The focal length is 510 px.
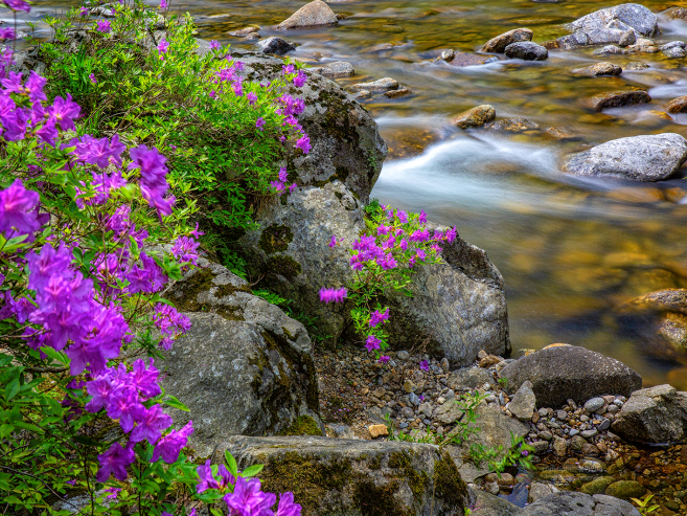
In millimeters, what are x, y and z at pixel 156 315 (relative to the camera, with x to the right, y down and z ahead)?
(-778, 239, 2120)

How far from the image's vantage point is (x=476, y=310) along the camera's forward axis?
5.29 meters

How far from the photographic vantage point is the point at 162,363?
8.72ft

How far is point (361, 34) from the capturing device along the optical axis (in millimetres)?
17471

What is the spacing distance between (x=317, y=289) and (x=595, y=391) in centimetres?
272

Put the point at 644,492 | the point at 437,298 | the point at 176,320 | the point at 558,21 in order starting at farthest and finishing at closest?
the point at 558,21
the point at 437,298
the point at 644,492
the point at 176,320

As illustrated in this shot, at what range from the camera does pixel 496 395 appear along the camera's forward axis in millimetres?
4592

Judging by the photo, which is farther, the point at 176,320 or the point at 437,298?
the point at 437,298

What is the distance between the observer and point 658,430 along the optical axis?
4.23 meters

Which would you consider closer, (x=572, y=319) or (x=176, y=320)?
(x=176, y=320)

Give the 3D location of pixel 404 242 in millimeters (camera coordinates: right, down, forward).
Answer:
(526, -136, 4424)

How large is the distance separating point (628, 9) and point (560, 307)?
48.8ft

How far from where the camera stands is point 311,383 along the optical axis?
324 centimetres

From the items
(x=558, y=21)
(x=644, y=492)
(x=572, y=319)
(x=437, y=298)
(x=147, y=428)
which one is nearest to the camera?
(x=147, y=428)

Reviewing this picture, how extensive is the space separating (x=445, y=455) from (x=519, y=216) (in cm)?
693

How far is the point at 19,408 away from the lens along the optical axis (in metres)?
1.23

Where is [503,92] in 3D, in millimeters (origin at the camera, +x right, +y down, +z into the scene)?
(4070, -4203, 13001)

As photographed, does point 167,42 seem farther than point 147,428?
Yes

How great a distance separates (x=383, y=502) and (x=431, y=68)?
46.8ft

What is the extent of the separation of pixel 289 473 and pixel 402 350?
9.59 feet

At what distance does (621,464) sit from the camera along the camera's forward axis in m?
4.06

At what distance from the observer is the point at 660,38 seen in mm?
16792

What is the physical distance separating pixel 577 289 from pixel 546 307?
2.30 ft
